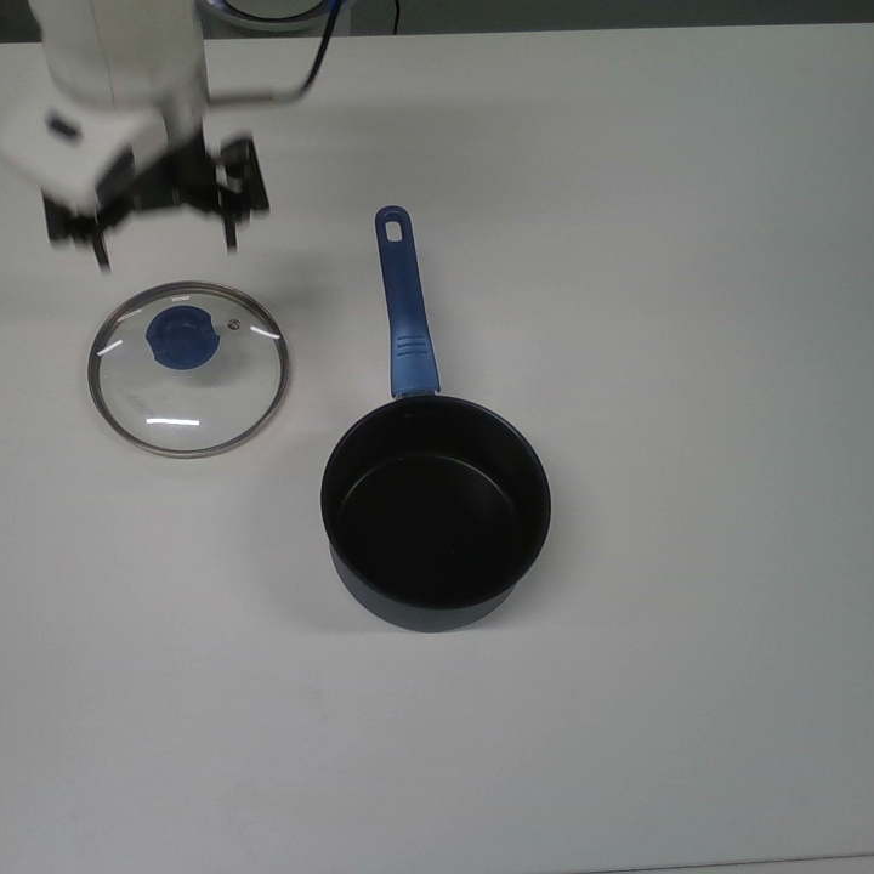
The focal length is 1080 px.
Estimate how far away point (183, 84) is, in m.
0.60
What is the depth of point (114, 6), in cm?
52.3
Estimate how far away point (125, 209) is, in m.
0.72
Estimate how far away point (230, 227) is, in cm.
77.6
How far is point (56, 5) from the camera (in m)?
0.53
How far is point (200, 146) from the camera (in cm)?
68.2
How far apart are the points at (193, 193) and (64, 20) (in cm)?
19.6
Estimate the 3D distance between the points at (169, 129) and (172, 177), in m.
0.05
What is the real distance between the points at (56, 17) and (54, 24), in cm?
0.7
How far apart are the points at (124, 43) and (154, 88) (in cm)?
4.1
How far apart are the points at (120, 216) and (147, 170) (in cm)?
8.0
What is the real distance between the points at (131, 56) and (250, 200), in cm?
19.4
